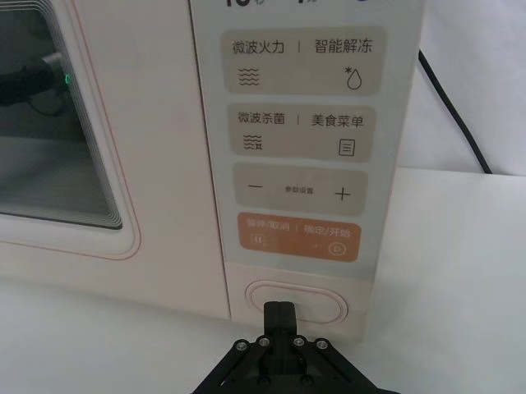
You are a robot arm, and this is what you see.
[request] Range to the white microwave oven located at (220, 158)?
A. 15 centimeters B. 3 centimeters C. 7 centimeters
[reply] A
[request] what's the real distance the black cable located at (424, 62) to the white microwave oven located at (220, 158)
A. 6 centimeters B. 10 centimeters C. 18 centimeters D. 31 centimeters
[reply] D
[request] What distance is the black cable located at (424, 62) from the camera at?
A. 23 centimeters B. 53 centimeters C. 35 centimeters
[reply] C
